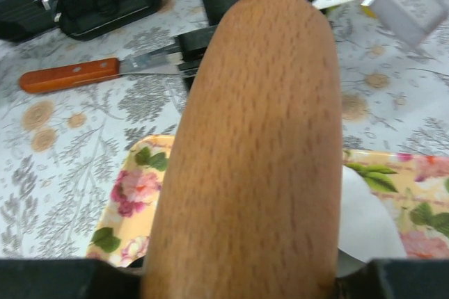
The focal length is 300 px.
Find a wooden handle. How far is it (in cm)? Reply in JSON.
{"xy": [47, 80], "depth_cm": 33.0}
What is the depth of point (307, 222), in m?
0.048
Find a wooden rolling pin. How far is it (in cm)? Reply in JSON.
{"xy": [240, 263], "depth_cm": 4.4}
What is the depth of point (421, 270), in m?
0.033
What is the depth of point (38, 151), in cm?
30.7
